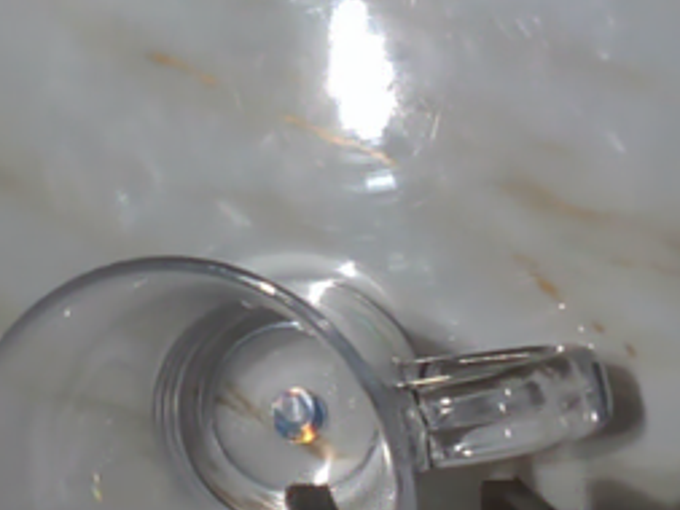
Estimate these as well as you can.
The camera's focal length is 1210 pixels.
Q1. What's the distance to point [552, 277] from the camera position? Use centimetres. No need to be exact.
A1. Depth: 35 centimetres.

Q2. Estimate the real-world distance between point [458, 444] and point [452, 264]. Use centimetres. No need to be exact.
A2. That's roughly 10 centimetres.

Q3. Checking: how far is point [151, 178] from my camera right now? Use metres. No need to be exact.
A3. Around 0.36 metres.

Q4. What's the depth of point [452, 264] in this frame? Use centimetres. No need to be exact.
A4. It's about 35 centimetres away.

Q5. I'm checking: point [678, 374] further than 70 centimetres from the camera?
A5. No

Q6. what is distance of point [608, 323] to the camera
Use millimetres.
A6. Approximately 343 millimetres.

